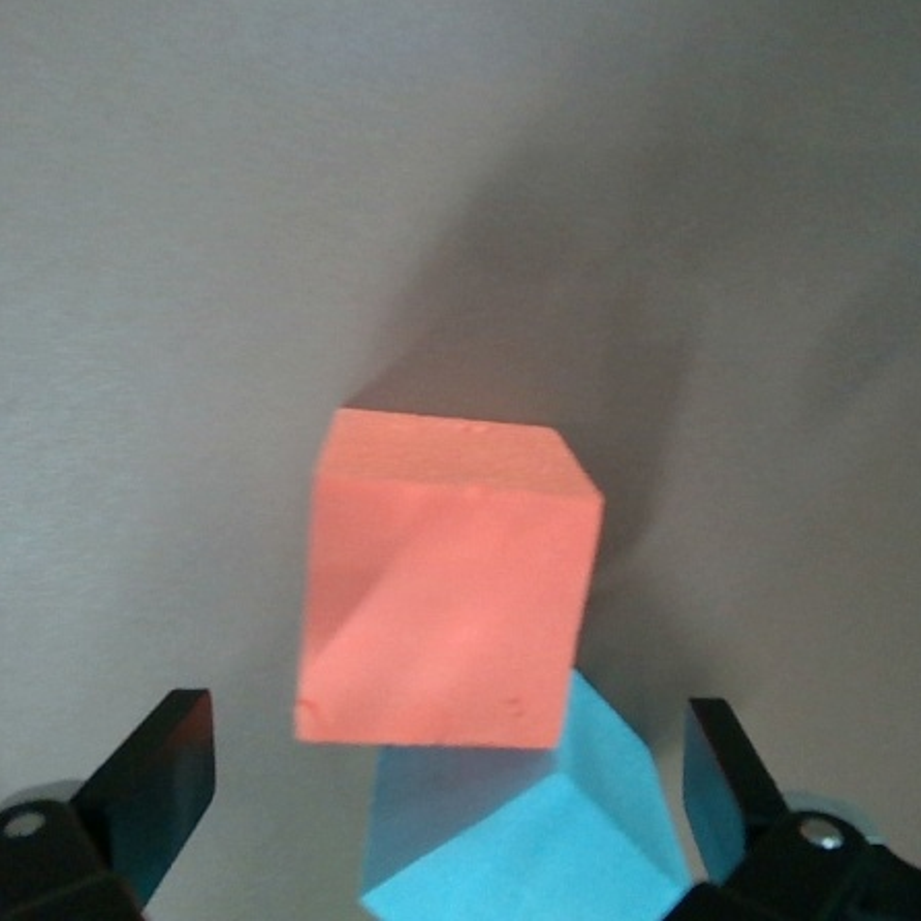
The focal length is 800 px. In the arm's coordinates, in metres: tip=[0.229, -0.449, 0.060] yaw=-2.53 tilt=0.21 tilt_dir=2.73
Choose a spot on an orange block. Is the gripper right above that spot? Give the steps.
Orange block: at (455, 527)
Spot straight below the gripper: (446, 701)
Gap right in the image ~ 0.004 m
Gap up in the image ~ 0.040 m
Image right, in the arm's axes = (cos(yaw), sin(yaw)) = (cos(-2.53), sin(-2.53)) = (-0.819, -0.574)
Image up, in the arm's axes = (-sin(yaw), cos(yaw)) = (0.574, -0.819)
Move = gap right * image right + gap up * image up = 0.004 * (-0.819, -0.574) + 0.040 * (0.574, -0.819) = (0.020, -0.035) m
New position = tip + move = (0.229, -0.449) + (0.020, -0.035) = (0.249, -0.484) m
Length of the move = sqrt(0.020**2 + (-0.035)**2) = 0.040 m
Lined up (within 0.02 m)? 0.040 >= 0.02, so no
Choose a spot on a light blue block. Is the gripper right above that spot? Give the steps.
Light blue block: at (482, 833)
Spot straight below the gripper: (446, 701)
Gap right in the image ~ 0.007 m
Gap up in the image ~ -0.035 m
Image right, in the arm's axes = (cos(yaw), sin(yaw)) = (cos(-2.53), sin(-2.53)) = (-0.819, -0.574)
Image up, in the arm's axes = (-sin(yaw), cos(yaw)) = (0.574, -0.819)
Move = gap right * image right + gap up * image up = 0.007 * (-0.819, -0.574) + (-0.035) * (0.574, -0.819) = (-0.026, 0.025) m
New position = tip + move = (0.229, -0.449) + (-0.026, 0.025) = (0.203, -0.424) m
Length of the move = sqrt((-0.026)**2 + 0.025**2) = 0.036 m
Lined up (within 0.02 m)? 0.036 >= 0.02, so no
